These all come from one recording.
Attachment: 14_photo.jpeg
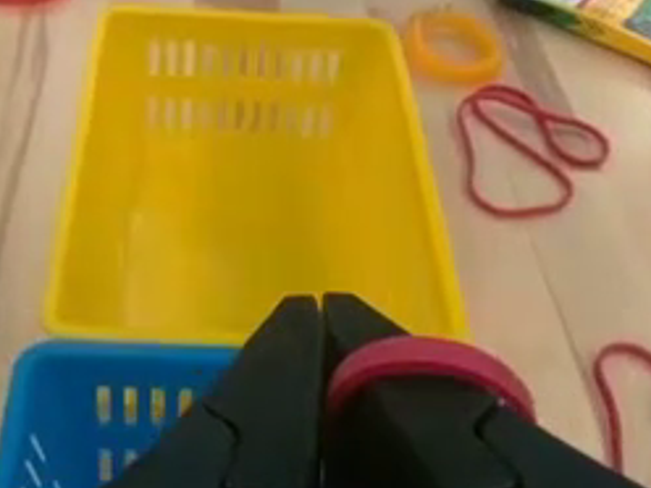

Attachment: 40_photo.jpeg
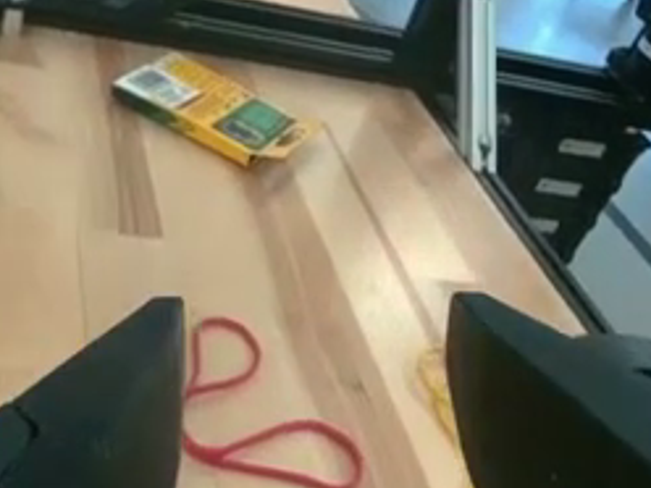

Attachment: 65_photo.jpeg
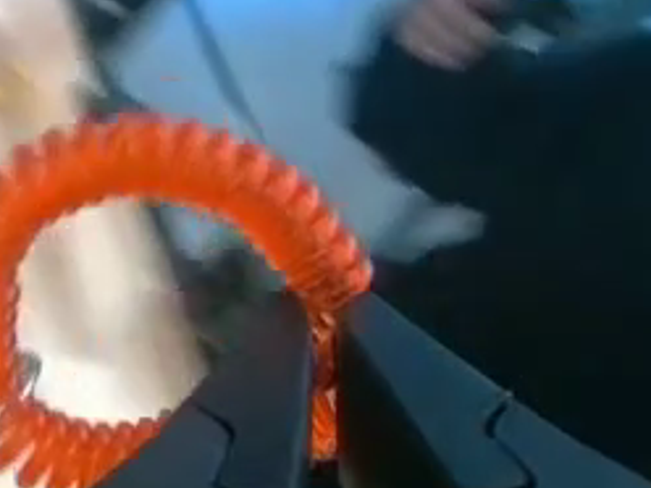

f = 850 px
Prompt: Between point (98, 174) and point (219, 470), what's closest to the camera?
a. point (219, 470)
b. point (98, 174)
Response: a. point (219, 470)

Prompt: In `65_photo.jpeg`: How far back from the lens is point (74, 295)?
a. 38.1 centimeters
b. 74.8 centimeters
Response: a. 38.1 centimeters

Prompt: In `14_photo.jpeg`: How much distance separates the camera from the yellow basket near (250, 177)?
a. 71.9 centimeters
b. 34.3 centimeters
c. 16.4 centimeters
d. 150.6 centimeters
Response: b. 34.3 centimeters

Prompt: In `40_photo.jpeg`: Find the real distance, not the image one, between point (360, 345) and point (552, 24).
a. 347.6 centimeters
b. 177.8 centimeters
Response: a. 347.6 centimeters

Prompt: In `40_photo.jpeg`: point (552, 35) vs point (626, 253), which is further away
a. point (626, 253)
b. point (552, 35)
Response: b. point (552, 35)

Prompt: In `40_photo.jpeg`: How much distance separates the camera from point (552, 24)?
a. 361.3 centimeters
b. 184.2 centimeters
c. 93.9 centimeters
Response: a. 361.3 centimeters

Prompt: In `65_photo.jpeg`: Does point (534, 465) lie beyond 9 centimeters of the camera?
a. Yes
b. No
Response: b. No

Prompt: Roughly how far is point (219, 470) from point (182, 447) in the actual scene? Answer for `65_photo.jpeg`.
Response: 0.5 centimeters

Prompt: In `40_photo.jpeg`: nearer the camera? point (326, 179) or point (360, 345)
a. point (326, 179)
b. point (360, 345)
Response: b. point (360, 345)

